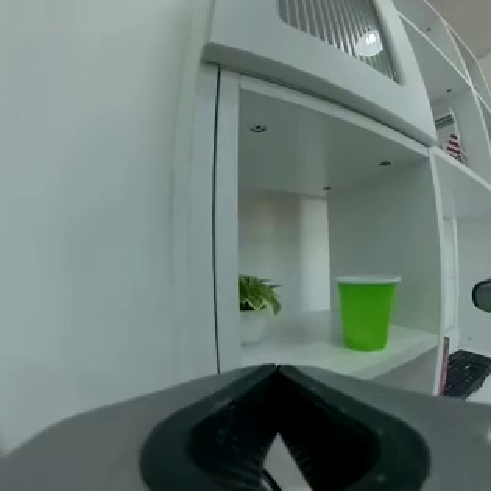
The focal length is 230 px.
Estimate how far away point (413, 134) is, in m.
0.242
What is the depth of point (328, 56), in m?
0.175
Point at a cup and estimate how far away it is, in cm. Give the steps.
Location: (363, 314)
Edge pixels: (339, 314), (392, 314)
Apparent span = 392 - 339 = 53 px
Physical span: about 5.6 cm
Distance from the camera = focal length * physical span / apparent span = 230 * 5.6 / 53 = 24.3 cm
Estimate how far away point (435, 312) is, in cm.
25.5
